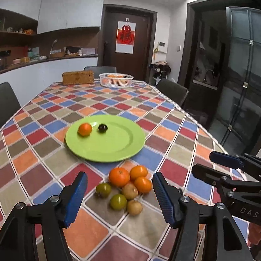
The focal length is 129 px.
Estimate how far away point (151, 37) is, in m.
1.753
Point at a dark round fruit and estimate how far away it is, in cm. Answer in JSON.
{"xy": [103, 127], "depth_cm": 37.2}
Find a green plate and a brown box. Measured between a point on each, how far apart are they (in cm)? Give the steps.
Green plate: pixel (113, 153), depth ≈ 31.0 cm
Brown box: pixel (77, 77), depth ≈ 87.5 cm
Gap in the image plane ≈ 61.2 cm
Depth gap = 87.5 - 31.0 = 56.5 cm
Straight-line distance = sqrt(gap in the image plane^2 + depth gap^2) = sqrt(61.2^2 + 56.5^2) = 83.3 cm
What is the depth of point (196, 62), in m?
1.471
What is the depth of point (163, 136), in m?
0.404
